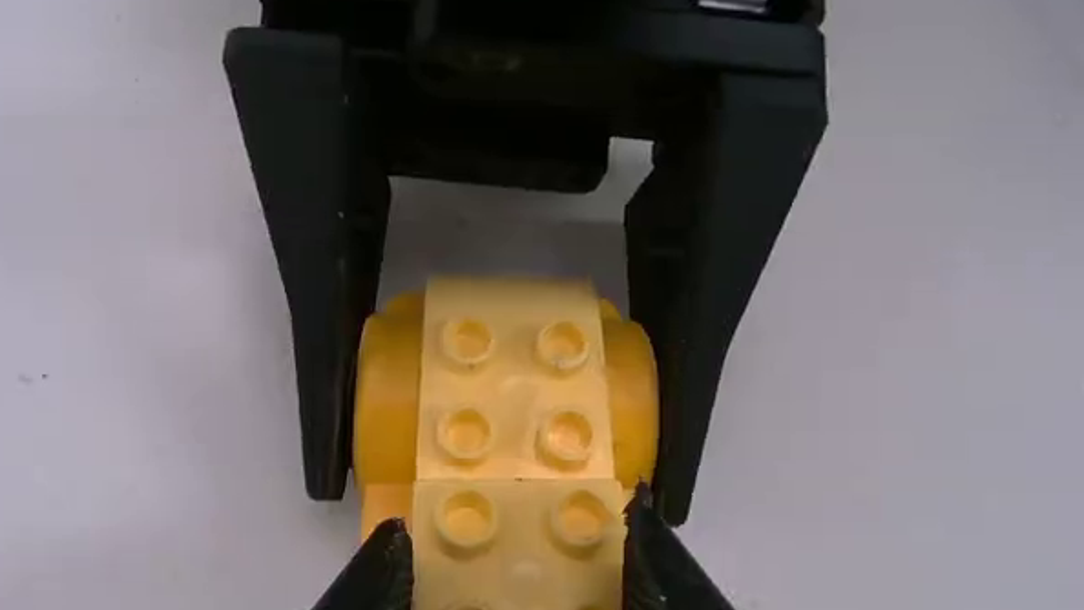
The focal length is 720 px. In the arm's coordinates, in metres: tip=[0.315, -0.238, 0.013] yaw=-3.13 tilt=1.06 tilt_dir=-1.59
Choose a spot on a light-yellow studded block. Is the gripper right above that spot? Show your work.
Light-yellow studded block: at (519, 590)
Spot straight below the gripper: (518, 560)
Error right in the image: about 0.000 m
Error up in the image: about -0.004 m
Image right, in the arm's axes = (cos(yaw), sin(yaw)) = (cos(-3.13), sin(-3.13)) = (-1.000, -0.012)
Image up, in the arm's axes = (-sin(yaw), cos(yaw)) = (0.012, -1.000)
Move = error right * image right + error up * image up = 0.000 * (-1.000, -0.012) + (-0.004) * (0.012, -1.000) = (0.000, 0.004) m
New position = tip + move = (0.315, -0.238) + (0.000, 0.004) = (0.315, -0.234) m
Distance to move = sqrt(0.000^2 + 0.004^2) = 0.004 m
Lined up (within 0.02 m)? 0.004 < 0.02, so yes
